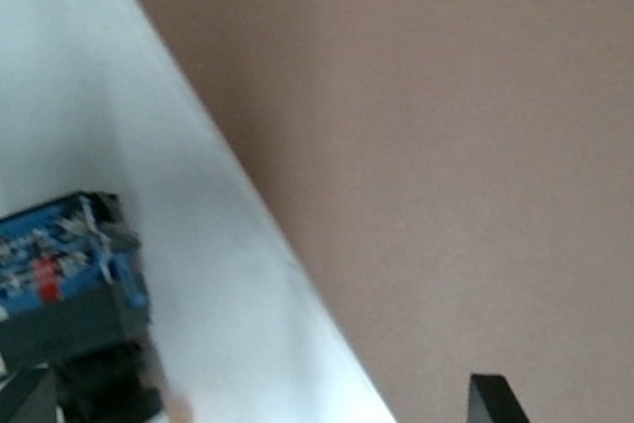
Compute the lateral displacement of the point at x=84, y=358 from the center of the fingertips. Round it. Tell me briefly.
Answer: 5 centimeters left, more or less.
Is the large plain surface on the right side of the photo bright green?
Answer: No, it is brownish beige.
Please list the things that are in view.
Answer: A pale surface, a brownish surface, a dark item with a blue, patterned top, and dark gripper parts.
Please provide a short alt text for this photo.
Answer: Blurry, tilted wrist-camera view of two plain surfaces and a cluttered item.
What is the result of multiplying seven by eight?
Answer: Fifty-six.
What advance is still needed to bring the fingertips level with the point at x=84, y=358? Round it. Tell me briefly.
Answer: 2 centimeters more.
